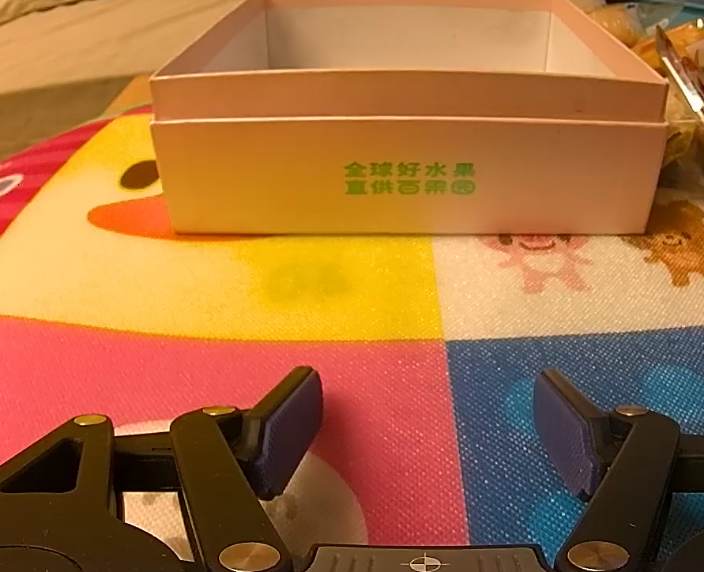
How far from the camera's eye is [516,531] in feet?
0.426

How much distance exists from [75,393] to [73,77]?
2.643 ft

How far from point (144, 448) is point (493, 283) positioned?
5.65 inches

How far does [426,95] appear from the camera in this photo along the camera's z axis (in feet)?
0.638

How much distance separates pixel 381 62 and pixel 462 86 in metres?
0.186

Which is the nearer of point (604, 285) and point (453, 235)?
point (604, 285)

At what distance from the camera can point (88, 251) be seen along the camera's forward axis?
23.3cm

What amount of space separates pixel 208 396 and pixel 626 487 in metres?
0.126

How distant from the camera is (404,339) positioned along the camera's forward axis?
7.41 inches

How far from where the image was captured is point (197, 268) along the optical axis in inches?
8.76

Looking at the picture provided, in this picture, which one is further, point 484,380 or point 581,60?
point 581,60

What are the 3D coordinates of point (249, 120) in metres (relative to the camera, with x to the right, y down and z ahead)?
(-0.038, -0.059, 0.205)

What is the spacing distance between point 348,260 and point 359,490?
3.94 inches

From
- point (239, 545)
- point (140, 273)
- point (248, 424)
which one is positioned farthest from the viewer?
point (140, 273)

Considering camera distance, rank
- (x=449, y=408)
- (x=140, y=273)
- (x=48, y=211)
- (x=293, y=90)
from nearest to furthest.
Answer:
(x=449, y=408)
(x=293, y=90)
(x=140, y=273)
(x=48, y=211)

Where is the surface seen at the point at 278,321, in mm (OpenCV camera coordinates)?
(-25, 12, 197)

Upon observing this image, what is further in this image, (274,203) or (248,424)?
(274,203)

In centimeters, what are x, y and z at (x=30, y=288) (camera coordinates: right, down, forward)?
(-13.0, 0.3, 21.3)

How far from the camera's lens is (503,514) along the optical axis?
134 millimetres

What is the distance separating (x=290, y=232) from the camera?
237mm

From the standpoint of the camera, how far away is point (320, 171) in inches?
8.54

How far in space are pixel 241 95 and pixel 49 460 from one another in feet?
0.497

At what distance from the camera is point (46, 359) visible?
18.3 cm
